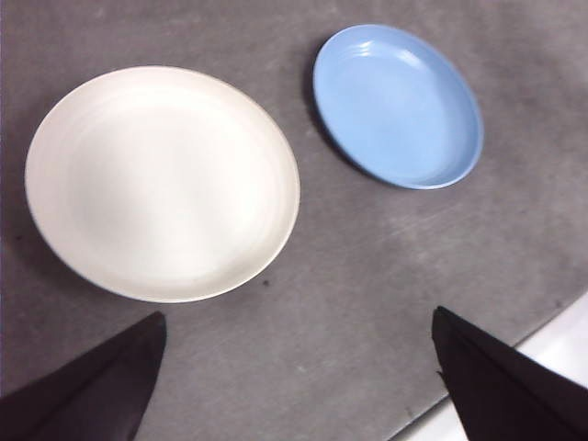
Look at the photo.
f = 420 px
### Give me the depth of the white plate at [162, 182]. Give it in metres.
About 0.346 metres.

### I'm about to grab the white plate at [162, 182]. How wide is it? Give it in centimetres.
That'd be about 20.6 centimetres.

